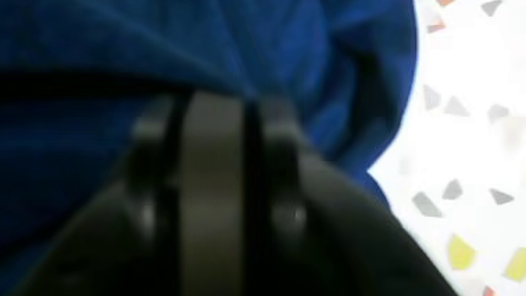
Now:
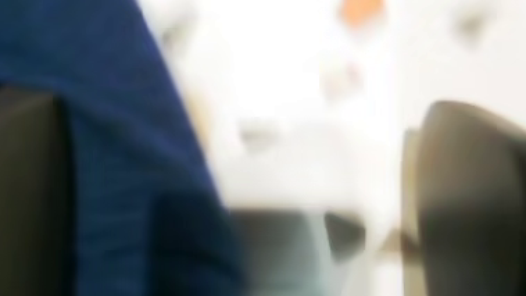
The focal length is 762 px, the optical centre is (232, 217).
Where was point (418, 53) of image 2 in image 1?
[466, 14]
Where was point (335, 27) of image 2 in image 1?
out of view
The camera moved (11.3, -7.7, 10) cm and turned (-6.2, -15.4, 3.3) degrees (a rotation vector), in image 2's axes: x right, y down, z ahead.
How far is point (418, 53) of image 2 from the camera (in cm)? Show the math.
Match in image 1: (466, 14)
Lens distortion: small
With the camera's turn undone = (466, 14) rotated by (6.2, 15.4, -3.3) degrees = (715, -134)
Disparity in x = 715 - 418 = 297 px
Pixels from centre = 715 - 232 = 483 px
Depth = (focal length * move right - pixels from centre * move ahead) / disparity = (762 * 11.3 - 483 * 10) / 297 = (8610.6 - 4830) / 297 = 3780.6 / 297 = 12.7 cm
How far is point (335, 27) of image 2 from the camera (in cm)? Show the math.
Match in image 1: out of view, so can't triangulate
Estimated depth: about 12.7 cm
